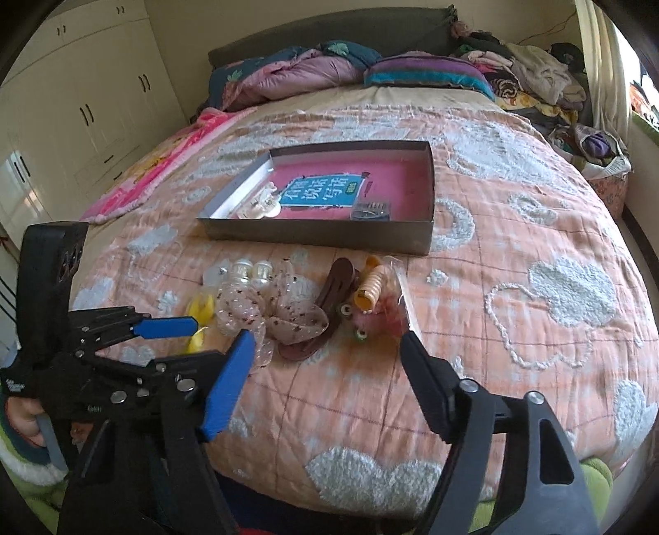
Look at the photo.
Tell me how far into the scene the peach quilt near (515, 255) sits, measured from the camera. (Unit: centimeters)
21.7 centimeters
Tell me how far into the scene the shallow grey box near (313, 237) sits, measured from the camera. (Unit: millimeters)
272 millimeters
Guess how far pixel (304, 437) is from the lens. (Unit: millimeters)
164 millimeters
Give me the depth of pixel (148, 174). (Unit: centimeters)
68.4 centimeters
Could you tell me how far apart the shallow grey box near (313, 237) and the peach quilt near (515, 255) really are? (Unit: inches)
8.8 inches
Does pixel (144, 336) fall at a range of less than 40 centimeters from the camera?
yes
